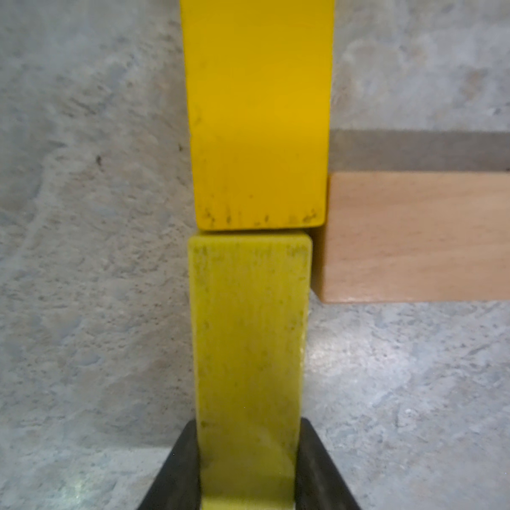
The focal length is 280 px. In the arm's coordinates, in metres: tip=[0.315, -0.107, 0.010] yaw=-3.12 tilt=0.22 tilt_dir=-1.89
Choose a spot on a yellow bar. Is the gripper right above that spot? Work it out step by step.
Yellow bar: pixel (248, 330)
Spot straight below the gripper: (249, 428)
Gap right in the image ~ -0.002 m
Gap up in the image ~ 0.043 m
Image right, in the arm's axes = (cos(yaw), sin(yaw)) = (cos(-3.12), sin(-3.12)) = (-1.000, -0.022)
Image up, in the arm's axes = (-sin(yaw), cos(yaw)) = (0.022, -1.000)
Move = gap right * image right + gap up * image up = -0.002 * (-1.000, -0.022) + 0.043 * (0.022, -1.000) = (0.003, -0.043) m
Goal = tip + move = (0.315, -0.107) + (0.003, -0.043) = (0.318, -0.150) m
Length of the move = sqrt(0.003**2 + (-0.043)**2) = 0.043 m
Lined up (within 0.02 m)? 0.043 >= 0.02, so no
